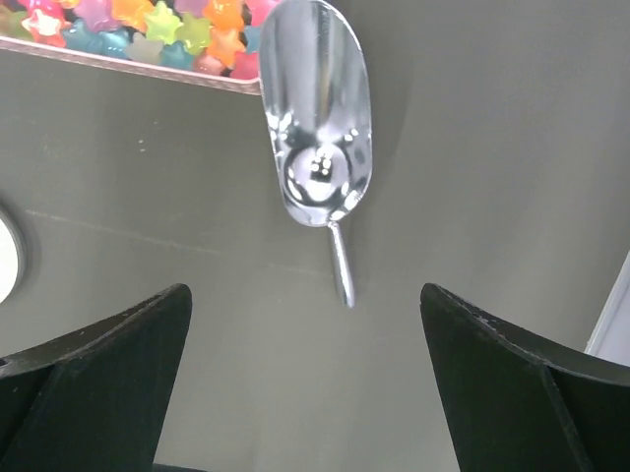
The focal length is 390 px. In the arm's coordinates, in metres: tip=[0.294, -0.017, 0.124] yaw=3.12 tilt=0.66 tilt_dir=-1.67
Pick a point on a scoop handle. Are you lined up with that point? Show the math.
Scoop handle: pixel (345, 282)
Going straight down, the gripper lands at: (297, 234)
Gap right in the image ≈ 0.033 m
Gap up in the image ≈ -0.033 m
Image right, in the arm's axes = (cos(yaw), sin(yaw)) = (cos(3.12), sin(3.12)) = (-1.000, 0.022)
Image up, in the arm's axes = (-sin(yaw), cos(yaw)) = (-0.022, -1.000)
Move = gap right * image right + gap up * image up = 0.033 * (-1.000, 0.022) + (-0.033) * (-0.022, -1.000) = (-0.032, 0.034) m
Target = tip + move = (0.294, -0.017) + (-0.032, 0.034) = (0.262, 0.017) m
Distance to move = sqrt((-0.032)^2 + 0.034^2) = 0.047 m
Lined up (within 0.02 m)? 0.047 >= 0.02, so no
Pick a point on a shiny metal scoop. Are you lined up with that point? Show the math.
Shiny metal scoop: pixel (313, 73)
Going straight down, the gripper lands at: (297, 234)
Gap right in the image ≈ 0.008 m
Gap up in the image ≈ 0.097 m
Image right, in the arm's axes = (cos(yaw), sin(yaw)) = (cos(3.12), sin(3.12)) = (-1.000, 0.022)
Image up, in the arm's axes = (-sin(yaw), cos(yaw)) = (-0.022, -1.000)
Move = gap right * image right + gap up * image up = 0.008 * (-1.000, 0.022) + 0.097 * (-0.022, -1.000) = (-0.010, -0.097) m
Target = tip + move = (0.294, -0.017) + (-0.010, -0.097) = (0.284, -0.114) m
Distance to move = sqrt((-0.010)^2 + (-0.097)^2) = 0.098 m
Lined up (within 0.02 m)? 0.098 >= 0.02, so no
